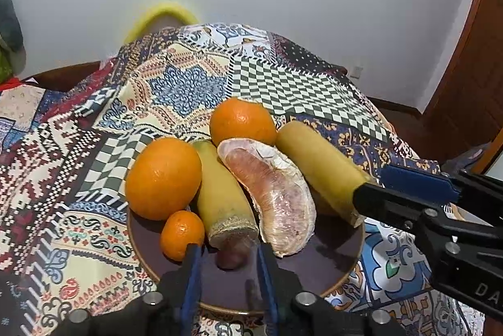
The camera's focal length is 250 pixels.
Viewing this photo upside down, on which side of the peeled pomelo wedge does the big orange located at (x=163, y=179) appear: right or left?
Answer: right
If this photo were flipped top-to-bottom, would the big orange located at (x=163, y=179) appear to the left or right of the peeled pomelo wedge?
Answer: left
